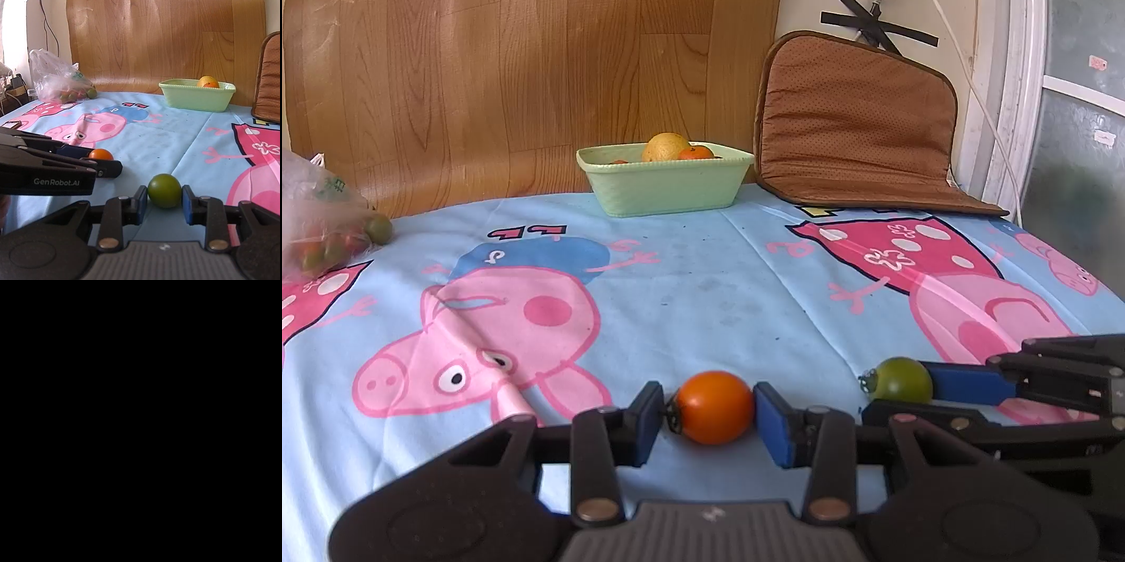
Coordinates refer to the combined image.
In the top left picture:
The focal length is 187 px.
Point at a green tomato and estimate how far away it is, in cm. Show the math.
Location: (164, 191)
Edge pixels: (164, 173), (164, 208)
Span in the image = 208 − 173 = 35 px
True span ≈ 2.6 cm
Distance from the camera = focal length × true span ÷ span in the image = 187 × 2.6 ÷ 35 = 13.9 cm
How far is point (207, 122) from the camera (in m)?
0.317
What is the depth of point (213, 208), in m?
0.083
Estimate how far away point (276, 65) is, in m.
0.381
